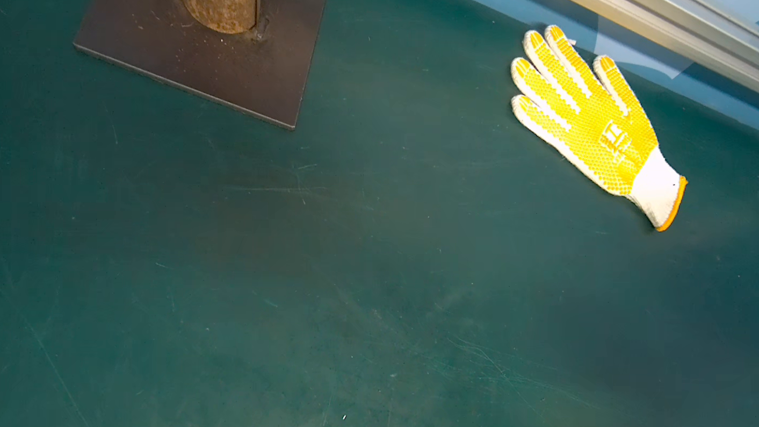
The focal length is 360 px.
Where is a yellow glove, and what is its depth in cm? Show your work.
Pixel: (592, 120)
Edges: (532, 63), (684, 187)
Span in pixels = √((684 − 532)² + (187 − 63)²) = 196 px
Real span ≈ 20.2 cm
Distance from the camera = focal length × real span / span in pixels = 360 × 20.2 / 196 = 37.1 cm
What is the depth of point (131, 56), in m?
0.246
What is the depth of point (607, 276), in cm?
34.3
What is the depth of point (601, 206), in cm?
35.7
